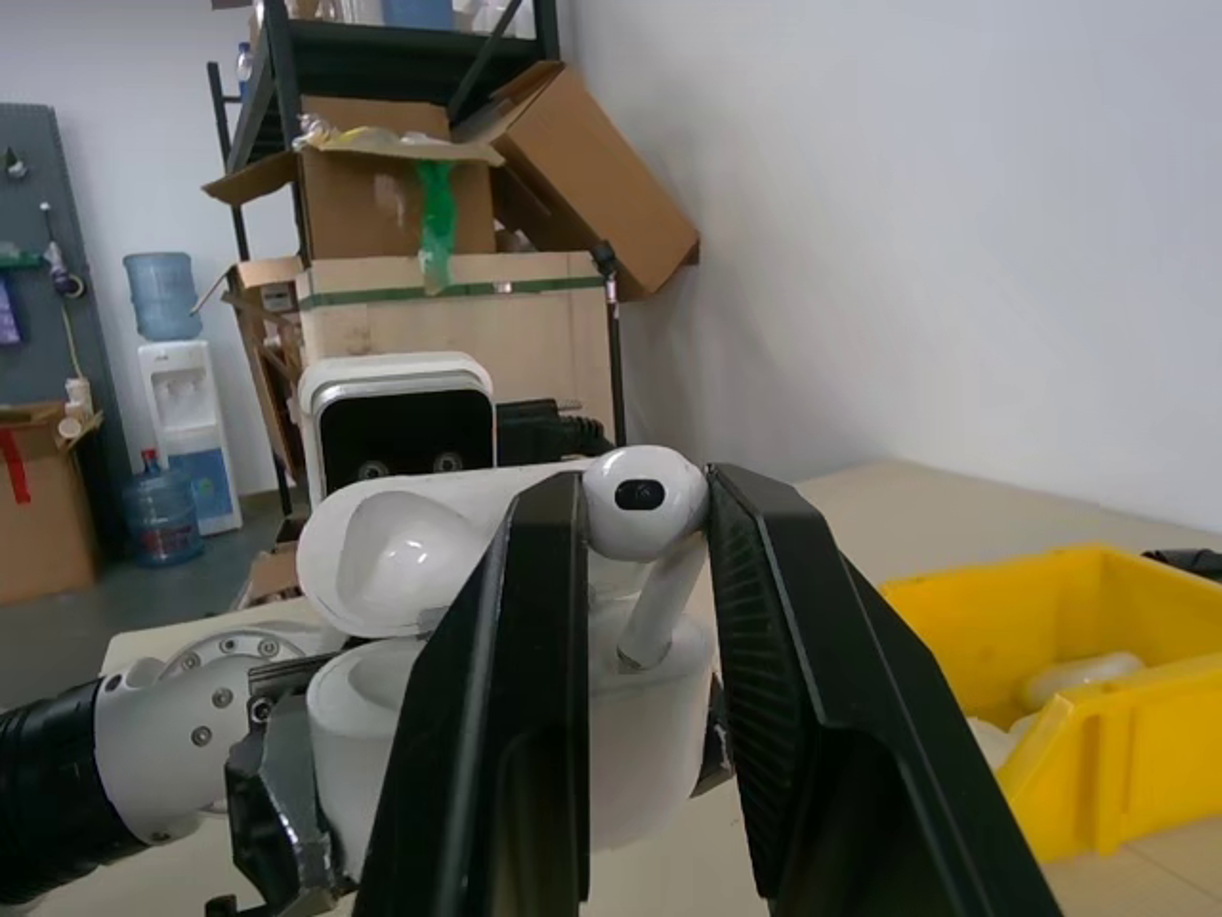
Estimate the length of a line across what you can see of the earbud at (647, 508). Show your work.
Physical size ≈ 1.5 cm
Opposite edges: (640, 445), (654, 559)
Apparent size = sqrt((654 - 640)^2 + (559 - 445)^2) = 115 px
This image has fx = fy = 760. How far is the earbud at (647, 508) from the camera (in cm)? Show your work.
Depth = focal length * physical size / apparent size = 760 * 1.5 / 115 = 9.9 cm
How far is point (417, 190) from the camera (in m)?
0.993
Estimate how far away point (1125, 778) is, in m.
0.293
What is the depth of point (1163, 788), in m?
0.302
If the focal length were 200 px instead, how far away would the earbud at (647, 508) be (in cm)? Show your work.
Depth = focal length * physical size / apparent size = 200 * 1.5 / 115 = 2.6 cm
